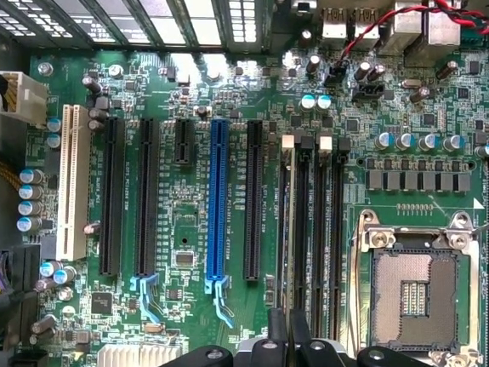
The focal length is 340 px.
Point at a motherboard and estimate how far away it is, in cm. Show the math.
Location: (207, 191)
Edges: (18, 223), (486, 217)
Size in the image = sqrt((486 - 18)^2 + (223 - 217)^2) = 468 px
True size: about 27.2 cm
Distance = focal length * true size / size in the image = 340 * 27.2 / 468 = 19.8 cm
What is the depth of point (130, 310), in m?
0.194
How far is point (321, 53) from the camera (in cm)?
19.9
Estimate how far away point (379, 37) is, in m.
0.190
